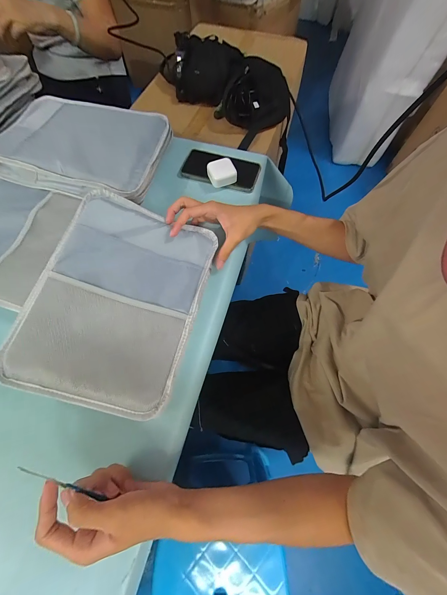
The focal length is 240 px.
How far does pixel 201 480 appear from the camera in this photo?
0.777 meters

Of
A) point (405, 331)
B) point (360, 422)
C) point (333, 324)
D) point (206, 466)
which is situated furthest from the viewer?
point (206, 466)

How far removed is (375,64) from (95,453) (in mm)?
1793

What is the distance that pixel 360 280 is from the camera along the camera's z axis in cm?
124.3

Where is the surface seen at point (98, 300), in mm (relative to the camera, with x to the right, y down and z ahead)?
(-184, 4, 359)

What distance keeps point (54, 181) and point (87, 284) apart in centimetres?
23.2

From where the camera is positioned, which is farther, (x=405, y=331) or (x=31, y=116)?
(x=31, y=116)

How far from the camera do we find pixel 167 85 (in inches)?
27.22

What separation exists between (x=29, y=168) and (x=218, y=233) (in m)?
0.359

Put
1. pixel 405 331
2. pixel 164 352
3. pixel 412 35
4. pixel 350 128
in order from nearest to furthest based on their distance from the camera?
pixel 405 331, pixel 164 352, pixel 412 35, pixel 350 128

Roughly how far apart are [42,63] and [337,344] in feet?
4.222

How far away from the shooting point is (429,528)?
223mm

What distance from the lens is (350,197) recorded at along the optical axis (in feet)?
5.329

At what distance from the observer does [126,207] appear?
16.30 inches

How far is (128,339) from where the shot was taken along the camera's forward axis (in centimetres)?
35.5

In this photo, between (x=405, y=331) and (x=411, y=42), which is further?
(x=411, y=42)

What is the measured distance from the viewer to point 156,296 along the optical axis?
382 mm

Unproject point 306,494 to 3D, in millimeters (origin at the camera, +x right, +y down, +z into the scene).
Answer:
(113, 269, 332)

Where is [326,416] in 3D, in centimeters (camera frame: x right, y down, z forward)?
(19.6, 22.7, 46.4)

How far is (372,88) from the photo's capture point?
1.210m

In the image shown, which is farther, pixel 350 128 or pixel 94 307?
pixel 350 128

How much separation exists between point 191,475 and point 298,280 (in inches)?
38.42

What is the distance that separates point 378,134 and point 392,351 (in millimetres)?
1672
